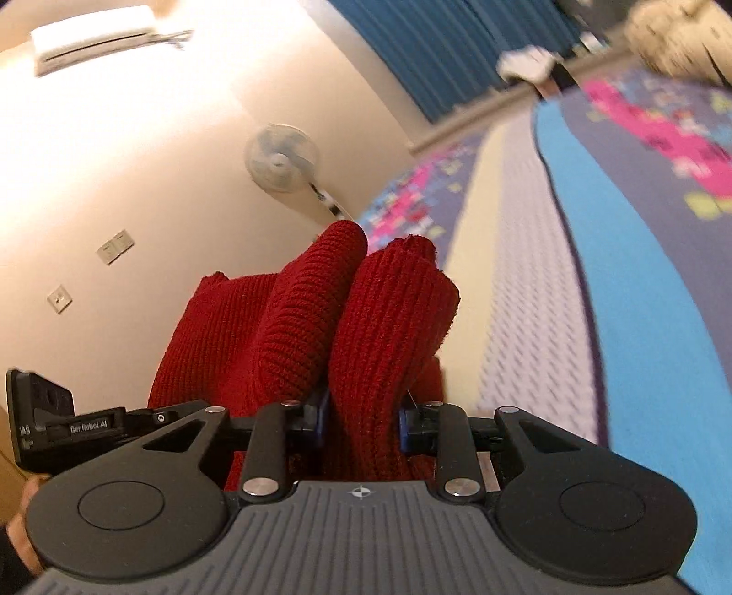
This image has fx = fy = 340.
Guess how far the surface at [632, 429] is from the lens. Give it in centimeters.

16.5 cm.

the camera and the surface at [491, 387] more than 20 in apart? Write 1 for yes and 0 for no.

0

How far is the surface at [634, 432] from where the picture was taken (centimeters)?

That's 16.2 cm.

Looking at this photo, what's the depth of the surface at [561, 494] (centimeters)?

Its depth is about 4.9 cm.

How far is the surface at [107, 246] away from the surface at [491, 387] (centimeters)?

Around 158.9 cm.

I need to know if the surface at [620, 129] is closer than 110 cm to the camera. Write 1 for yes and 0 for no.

1

